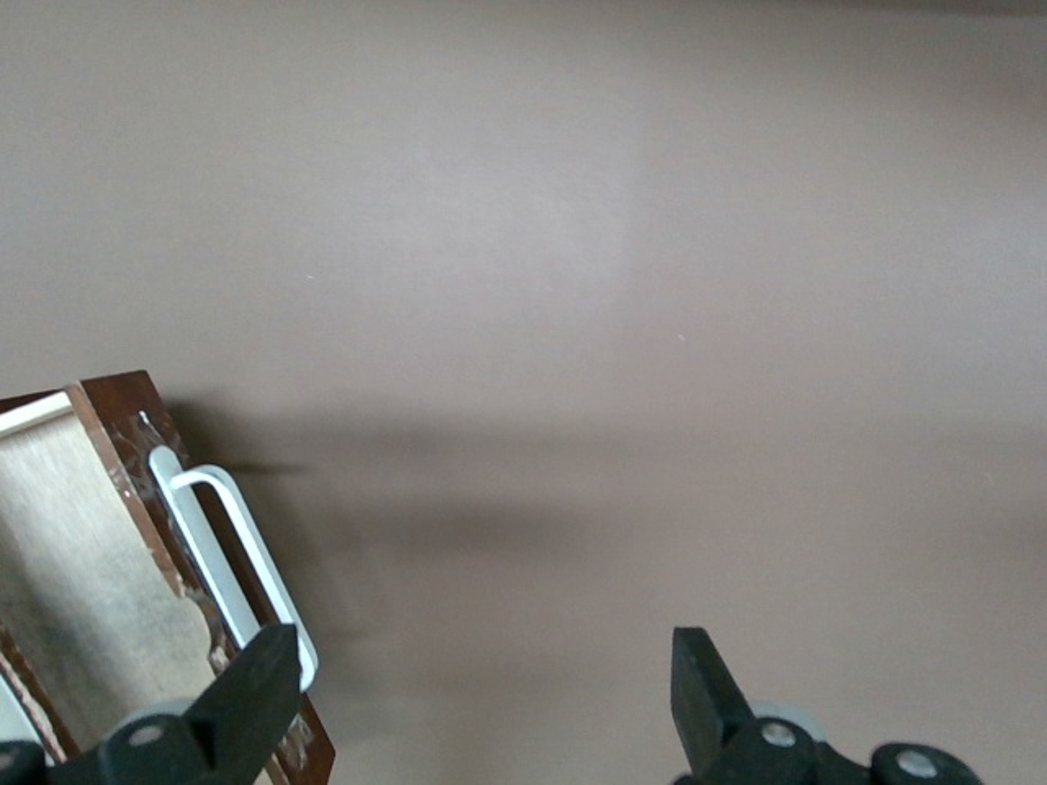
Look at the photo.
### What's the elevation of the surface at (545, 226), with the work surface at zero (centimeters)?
about 0.0 cm

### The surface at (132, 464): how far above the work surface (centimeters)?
about 19.0 cm

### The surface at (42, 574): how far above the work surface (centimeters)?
about 16.5 cm

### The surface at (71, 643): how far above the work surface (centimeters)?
about 16.4 cm

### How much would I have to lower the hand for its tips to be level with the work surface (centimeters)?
about 42.5 cm

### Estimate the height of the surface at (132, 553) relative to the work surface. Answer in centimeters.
about 15.9 cm

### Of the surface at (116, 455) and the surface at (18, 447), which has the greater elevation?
the surface at (116, 455)

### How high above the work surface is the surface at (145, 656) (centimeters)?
about 16.2 cm

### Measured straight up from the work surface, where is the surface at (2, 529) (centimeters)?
about 17.2 cm

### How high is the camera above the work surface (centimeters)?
about 57.8 cm

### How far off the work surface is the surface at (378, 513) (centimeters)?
about 0.0 cm

